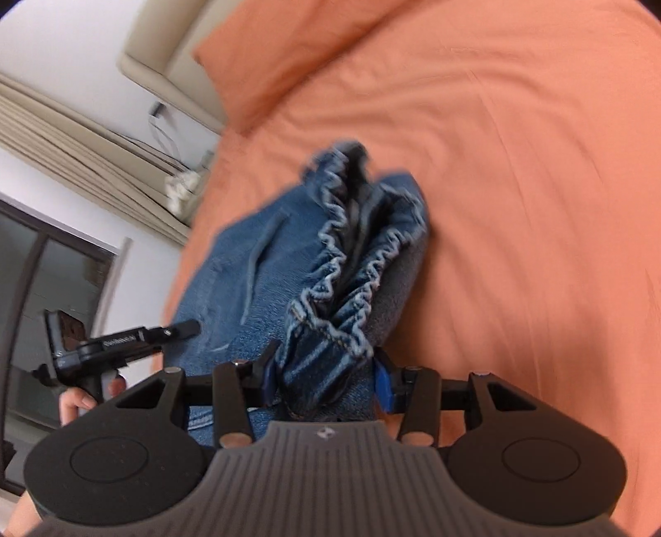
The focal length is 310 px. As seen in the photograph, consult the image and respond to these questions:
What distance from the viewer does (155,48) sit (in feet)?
2.485

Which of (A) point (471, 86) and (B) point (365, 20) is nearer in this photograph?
(A) point (471, 86)

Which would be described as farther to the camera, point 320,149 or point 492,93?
point 320,149

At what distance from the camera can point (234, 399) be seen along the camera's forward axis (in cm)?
7.3

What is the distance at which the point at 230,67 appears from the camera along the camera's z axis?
0.652 m

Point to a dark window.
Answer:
(49, 264)

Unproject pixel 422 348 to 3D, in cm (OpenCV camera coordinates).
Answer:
(6.6, 5.1, 21.2)

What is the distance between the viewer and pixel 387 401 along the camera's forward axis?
0.311 feet

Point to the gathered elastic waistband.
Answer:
[351,264]

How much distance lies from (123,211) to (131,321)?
522 millimetres

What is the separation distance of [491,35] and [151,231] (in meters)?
1.556

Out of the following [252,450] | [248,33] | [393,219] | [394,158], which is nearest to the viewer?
[252,450]

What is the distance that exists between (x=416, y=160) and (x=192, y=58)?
0.991m

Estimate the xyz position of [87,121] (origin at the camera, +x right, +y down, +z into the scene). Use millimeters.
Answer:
(-1272, -813, 1076)

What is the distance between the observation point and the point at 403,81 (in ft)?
1.203

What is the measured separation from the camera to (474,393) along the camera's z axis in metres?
0.076

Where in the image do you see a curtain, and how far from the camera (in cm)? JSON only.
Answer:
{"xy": [83, 140], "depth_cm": 104.8}

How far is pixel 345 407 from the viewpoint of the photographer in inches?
5.08

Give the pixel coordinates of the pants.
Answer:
[264, 264]

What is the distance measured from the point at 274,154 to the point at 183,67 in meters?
0.705

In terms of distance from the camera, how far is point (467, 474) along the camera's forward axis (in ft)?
0.147
